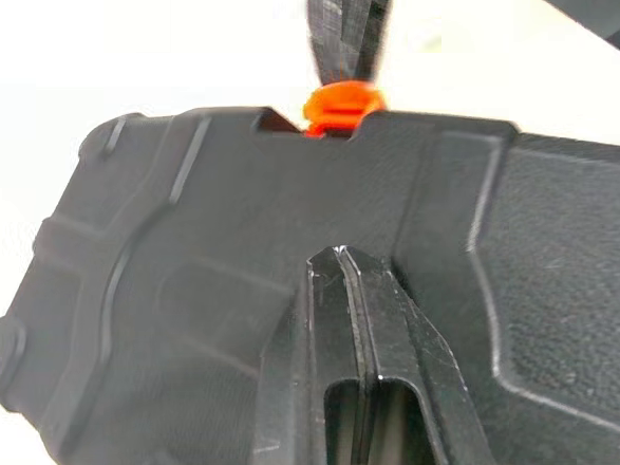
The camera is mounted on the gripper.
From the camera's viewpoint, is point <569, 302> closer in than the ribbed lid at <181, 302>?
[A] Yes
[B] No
A
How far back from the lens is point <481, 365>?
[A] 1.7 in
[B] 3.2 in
B
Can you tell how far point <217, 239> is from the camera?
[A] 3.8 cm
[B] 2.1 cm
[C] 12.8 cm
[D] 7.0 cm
C
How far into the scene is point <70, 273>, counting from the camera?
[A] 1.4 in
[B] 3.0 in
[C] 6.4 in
C
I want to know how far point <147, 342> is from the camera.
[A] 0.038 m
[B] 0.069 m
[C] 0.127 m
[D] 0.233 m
C
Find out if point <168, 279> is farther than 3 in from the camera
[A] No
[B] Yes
B
